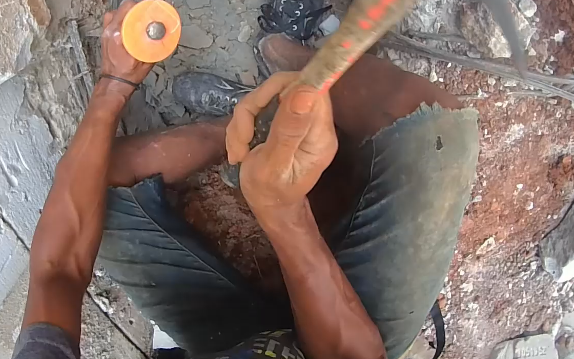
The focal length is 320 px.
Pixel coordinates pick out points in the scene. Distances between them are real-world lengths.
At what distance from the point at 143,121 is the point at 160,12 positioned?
1.305ft

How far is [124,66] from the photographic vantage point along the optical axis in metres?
0.315

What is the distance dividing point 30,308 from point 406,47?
1.553 feet

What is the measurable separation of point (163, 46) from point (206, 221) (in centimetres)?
35.3

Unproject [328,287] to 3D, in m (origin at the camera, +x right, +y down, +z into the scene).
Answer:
(0.040, 0.097, 0.276)

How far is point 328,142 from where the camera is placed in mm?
202

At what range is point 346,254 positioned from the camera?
0.330 m

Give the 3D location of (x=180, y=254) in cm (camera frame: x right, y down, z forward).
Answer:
(-14.2, 10.1, 39.9)

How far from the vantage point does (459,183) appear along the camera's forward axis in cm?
23.7

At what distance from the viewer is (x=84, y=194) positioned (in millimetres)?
283

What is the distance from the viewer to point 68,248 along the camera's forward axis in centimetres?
25.7

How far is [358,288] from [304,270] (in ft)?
0.303

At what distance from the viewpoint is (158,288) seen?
14.85 inches

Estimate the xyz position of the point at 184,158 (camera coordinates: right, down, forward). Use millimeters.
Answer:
(-156, -33, 462)

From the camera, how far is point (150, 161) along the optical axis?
419 mm

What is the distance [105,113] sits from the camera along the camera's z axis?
0.316m

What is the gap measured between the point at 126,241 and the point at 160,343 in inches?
14.28

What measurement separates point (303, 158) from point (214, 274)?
0.276 metres
